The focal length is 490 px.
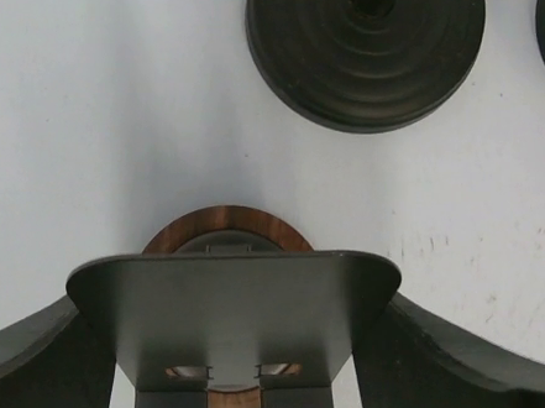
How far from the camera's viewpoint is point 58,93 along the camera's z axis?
9.01 inches

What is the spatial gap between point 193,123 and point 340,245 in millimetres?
92

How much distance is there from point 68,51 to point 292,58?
10.9 cm

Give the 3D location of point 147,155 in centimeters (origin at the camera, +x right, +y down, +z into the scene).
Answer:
(-6.0, -2.3, 23.0)

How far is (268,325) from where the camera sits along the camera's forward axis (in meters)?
0.112

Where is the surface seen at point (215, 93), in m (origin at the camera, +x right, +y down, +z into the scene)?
(-0.028, -0.054, 0.236)

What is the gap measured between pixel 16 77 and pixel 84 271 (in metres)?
0.182

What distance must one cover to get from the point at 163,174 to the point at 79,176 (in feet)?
0.132

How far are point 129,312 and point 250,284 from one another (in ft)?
0.095

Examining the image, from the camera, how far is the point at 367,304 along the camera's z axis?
4.24 inches

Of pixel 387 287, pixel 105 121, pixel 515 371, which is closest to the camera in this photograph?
pixel 515 371

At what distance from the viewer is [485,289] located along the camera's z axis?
238 millimetres

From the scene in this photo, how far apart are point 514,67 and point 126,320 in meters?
0.232

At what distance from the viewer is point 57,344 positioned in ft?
0.294

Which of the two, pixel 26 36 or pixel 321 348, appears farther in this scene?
pixel 26 36

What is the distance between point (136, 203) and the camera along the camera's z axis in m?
0.227

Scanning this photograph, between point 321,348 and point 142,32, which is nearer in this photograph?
point 321,348

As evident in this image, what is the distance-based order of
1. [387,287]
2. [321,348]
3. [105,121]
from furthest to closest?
[105,121]
[321,348]
[387,287]

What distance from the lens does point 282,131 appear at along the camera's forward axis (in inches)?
9.34

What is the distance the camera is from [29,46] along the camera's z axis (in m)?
0.230

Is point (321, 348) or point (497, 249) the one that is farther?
point (497, 249)

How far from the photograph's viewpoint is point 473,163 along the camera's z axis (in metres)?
0.245

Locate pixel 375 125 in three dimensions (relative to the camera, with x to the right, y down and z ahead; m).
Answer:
(0.048, -0.037, 0.233)
